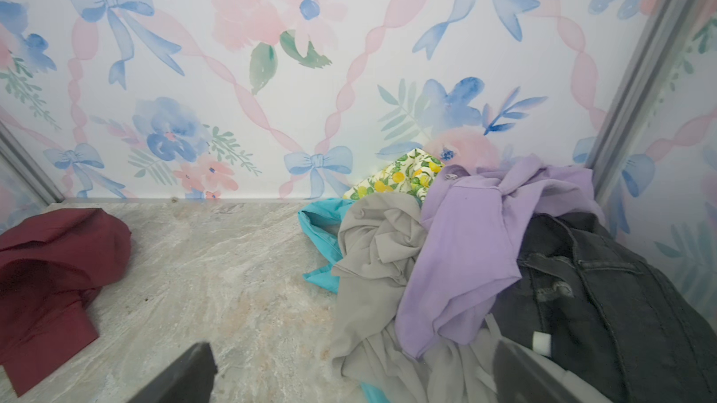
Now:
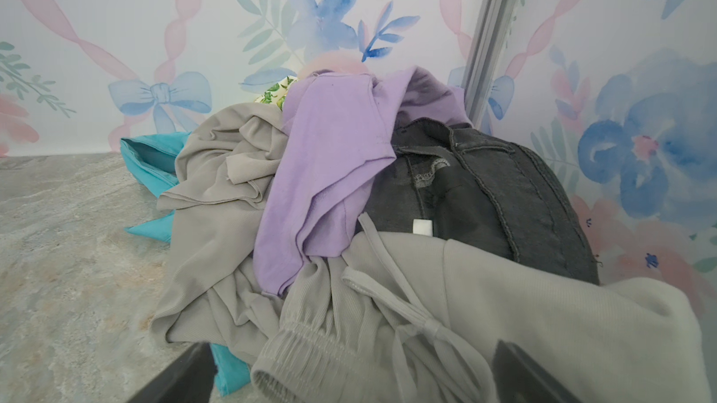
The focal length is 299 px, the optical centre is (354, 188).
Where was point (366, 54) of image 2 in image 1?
[488, 129]
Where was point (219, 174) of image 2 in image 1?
[372, 252]
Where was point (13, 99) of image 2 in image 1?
[227, 164]
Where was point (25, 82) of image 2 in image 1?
[236, 155]
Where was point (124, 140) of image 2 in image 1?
[301, 210]
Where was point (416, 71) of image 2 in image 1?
[546, 185]
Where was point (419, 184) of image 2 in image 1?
[540, 298]
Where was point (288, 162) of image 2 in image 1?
[426, 257]
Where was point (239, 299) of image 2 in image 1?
[387, 354]
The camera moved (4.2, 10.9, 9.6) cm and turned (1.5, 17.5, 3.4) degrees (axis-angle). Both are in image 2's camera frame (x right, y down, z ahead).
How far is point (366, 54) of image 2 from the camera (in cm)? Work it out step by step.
In image 1: (488, 129)
Lens distortion: small, but non-square pixels can throw off triangulation
Depth by eye ≈ 47.8 cm
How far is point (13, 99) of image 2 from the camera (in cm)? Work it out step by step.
In image 1: (227, 164)
Lens distortion: small
Corrected for the turn = (227, 164) rotated by (-1.5, -17.5, -3.4) degrees = (98, 180)
Disparity in x = 98 - 13 = 85 px
Pixels from centre = 98 - 354 = -256 px
Depth = (focal length · move right - pixels from centre · move ahead) / disparity = (299 · 4.2 - (-256) · 9.6) / 85 = (1255.8 - (-2457.6)) / 85 = 3713.4 / 85 = 43.7 cm
